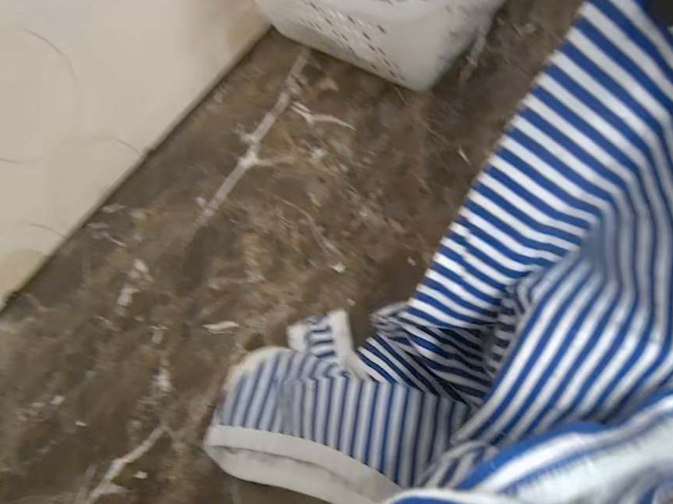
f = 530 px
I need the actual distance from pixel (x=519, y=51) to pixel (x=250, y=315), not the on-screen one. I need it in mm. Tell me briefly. The actual distance between pixel (x=519, y=51) and pixel (x=250, y=315) is close to 321 mm.
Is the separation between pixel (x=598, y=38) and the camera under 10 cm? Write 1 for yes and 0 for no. 0
